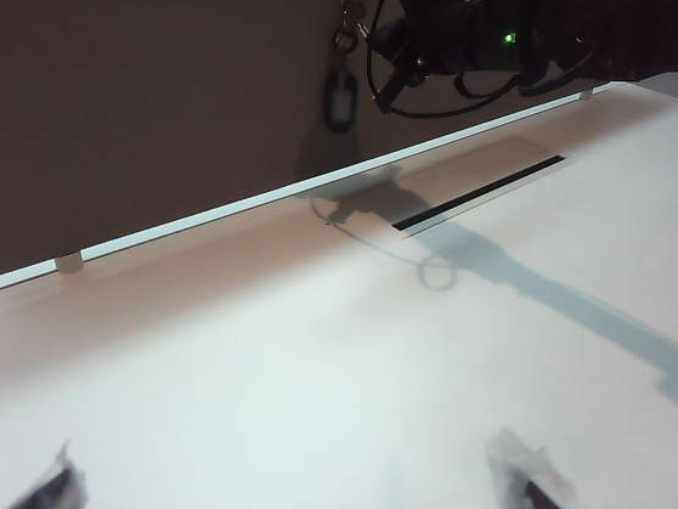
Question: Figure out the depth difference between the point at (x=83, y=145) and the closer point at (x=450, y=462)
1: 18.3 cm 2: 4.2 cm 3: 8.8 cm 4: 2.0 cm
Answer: 3

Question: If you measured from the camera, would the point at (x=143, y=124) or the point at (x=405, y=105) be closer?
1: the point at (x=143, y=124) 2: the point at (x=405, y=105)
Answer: 1

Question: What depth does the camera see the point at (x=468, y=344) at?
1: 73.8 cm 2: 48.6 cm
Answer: 2

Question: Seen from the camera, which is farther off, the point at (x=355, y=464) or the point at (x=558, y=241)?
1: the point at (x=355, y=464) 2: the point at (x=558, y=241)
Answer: 2

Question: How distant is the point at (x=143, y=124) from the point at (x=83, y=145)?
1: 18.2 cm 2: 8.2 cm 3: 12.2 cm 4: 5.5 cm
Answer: 4

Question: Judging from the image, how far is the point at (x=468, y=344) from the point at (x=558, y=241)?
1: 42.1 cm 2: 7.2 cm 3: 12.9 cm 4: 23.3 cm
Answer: 4

